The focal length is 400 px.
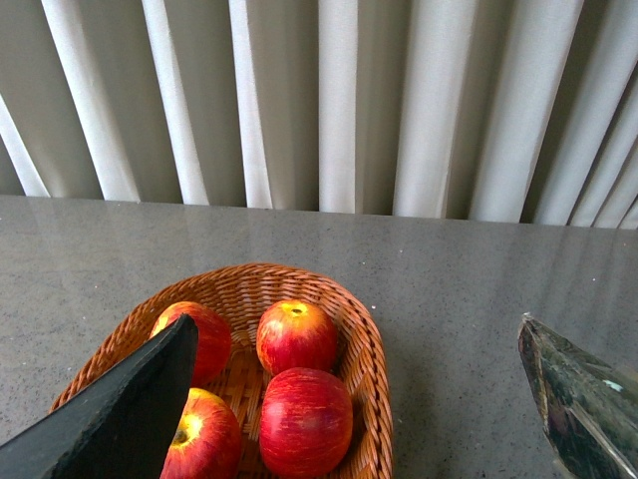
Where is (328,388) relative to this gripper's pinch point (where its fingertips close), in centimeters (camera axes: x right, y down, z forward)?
(-0.2, 7.6, 17.0)

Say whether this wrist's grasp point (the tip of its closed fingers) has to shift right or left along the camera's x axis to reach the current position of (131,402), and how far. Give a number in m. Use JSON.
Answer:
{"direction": "left", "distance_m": 0.043}

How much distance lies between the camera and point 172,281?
1.749 ft

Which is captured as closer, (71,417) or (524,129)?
(71,417)

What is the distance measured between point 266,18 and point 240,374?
0.464 m

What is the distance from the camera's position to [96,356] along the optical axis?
1.071 feet

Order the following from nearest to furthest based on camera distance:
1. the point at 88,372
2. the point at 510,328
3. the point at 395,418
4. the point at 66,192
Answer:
1. the point at 88,372
2. the point at 395,418
3. the point at 510,328
4. the point at 66,192

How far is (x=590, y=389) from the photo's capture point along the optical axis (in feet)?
0.243

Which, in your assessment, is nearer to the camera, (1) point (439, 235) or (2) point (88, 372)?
(2) point (88, 372)

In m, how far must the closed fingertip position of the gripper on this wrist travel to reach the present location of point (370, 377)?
0.223

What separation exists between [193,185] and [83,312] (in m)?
0.303

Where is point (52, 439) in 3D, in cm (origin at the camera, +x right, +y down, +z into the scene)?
(-4.1, 3.0, 6.0)

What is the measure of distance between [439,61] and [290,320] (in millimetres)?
423

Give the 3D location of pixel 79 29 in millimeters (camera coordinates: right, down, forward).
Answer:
(-343, -309, 563)

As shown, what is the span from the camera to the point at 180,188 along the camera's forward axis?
0.757m

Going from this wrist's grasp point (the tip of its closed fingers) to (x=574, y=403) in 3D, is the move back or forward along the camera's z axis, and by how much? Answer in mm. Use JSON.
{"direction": "back", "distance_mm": 23}

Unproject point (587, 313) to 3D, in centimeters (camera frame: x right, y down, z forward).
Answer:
(32.5, 8.2, 47.6)

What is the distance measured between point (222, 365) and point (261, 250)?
26.8 centimetres

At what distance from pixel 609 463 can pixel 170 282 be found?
1.717ft

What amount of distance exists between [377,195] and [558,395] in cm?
64.2

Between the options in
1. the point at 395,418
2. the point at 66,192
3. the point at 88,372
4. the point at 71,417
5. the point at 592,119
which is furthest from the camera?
the point at 66,192

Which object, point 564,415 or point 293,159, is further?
point 293,159

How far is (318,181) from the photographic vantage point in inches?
28.52

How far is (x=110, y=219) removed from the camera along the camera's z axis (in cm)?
69.4

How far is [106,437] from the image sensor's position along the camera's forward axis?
0.065 metres

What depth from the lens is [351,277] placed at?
21.18 inches

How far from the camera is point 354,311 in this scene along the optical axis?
0.373m
